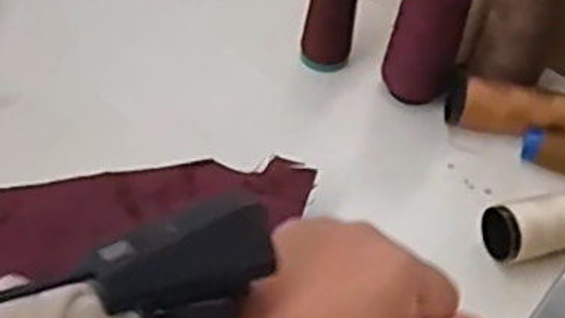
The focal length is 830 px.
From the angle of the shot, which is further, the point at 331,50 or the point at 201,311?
the point at 331,50

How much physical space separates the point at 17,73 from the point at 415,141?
31.0 centimetres

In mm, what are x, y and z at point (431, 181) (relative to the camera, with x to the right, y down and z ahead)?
(110, 17, 620)

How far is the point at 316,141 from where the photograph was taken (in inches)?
25.39

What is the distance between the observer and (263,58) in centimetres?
69.4

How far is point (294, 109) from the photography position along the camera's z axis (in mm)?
669

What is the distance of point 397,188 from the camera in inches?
24.32

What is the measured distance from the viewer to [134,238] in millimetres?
316

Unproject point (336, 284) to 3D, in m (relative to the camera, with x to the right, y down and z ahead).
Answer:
(0.022, 0.052, 0.343)

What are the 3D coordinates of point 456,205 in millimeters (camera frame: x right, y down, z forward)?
(126, 34, 607)

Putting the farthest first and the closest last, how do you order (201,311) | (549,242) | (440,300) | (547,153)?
(547,153), (549,242), (440,300), (201,311)

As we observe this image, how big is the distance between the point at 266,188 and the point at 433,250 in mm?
128

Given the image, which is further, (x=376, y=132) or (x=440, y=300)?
(x=376, y=132)

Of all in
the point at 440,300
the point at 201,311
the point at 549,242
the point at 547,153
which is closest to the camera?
the point at 201,311

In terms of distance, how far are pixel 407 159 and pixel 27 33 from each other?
12.20 inches

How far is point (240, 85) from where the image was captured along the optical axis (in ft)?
2.216

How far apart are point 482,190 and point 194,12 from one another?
0.918 ft

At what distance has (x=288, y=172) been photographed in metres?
0.557

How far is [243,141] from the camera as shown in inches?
25.79

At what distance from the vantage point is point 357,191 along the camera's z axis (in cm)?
61.6

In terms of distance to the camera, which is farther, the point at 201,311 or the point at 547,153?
the point at 547,153

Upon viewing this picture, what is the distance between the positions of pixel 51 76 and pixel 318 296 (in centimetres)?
37.9

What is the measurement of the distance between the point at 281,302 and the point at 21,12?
428 millimetres
